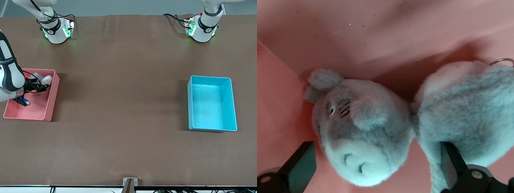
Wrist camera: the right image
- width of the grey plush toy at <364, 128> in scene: 8 cm
